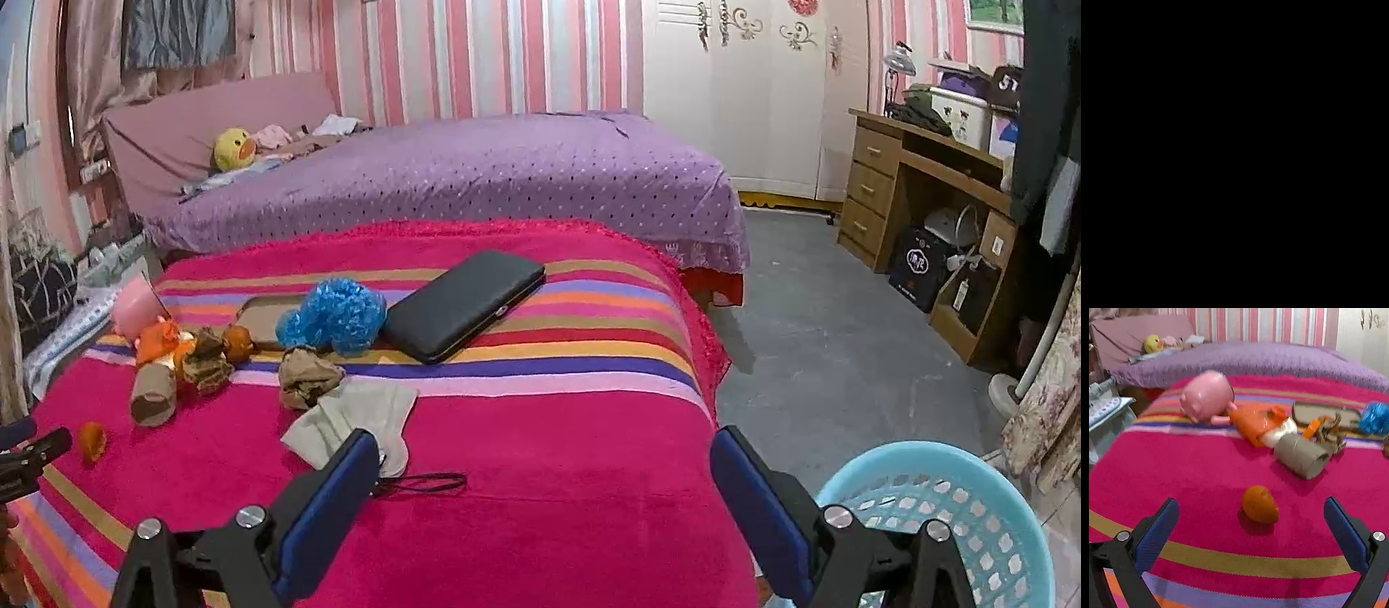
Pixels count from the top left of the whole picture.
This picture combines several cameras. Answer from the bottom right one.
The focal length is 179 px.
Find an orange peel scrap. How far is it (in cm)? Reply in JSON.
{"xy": [1259, 507], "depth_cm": 14.3}
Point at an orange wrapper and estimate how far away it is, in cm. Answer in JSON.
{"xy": [1257, 423], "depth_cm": 23.6}
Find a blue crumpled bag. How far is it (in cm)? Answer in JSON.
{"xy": [1377, 418], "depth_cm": 24.9}
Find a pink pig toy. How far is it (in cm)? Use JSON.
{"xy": [1207, 399], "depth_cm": 25.7}
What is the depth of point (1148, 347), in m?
1.35
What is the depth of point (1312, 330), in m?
2.23
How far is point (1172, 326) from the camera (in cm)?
183.4
